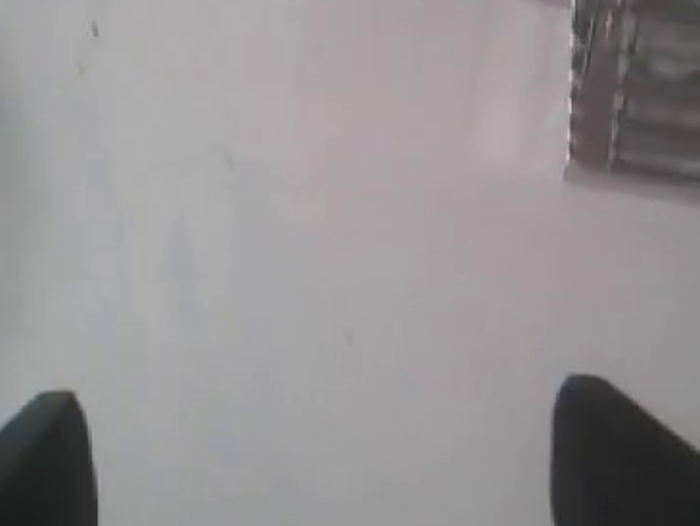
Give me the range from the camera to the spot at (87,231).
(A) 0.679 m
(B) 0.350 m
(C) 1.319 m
(B) 0.350 m
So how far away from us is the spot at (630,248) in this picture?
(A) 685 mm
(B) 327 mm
(B) 327 mm
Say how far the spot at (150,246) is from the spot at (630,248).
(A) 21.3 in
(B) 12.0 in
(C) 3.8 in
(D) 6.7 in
(D) 6.7 in
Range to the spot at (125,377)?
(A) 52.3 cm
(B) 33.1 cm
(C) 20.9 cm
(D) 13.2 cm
(B) 33.1 cm
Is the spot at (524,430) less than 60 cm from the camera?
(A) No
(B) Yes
(B) Yes
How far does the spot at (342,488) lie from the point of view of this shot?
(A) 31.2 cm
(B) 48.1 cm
(A) 31.2 cm
